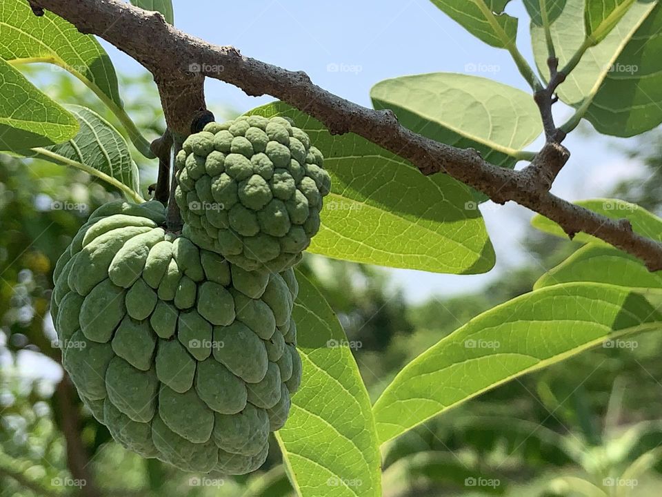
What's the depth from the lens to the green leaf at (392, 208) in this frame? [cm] 34.3
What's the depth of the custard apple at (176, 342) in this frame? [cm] 27.1
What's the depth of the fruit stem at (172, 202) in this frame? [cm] 29.0
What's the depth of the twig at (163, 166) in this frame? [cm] 30.9
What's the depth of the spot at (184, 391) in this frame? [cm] 27.0
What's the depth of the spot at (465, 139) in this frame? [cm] 41.6
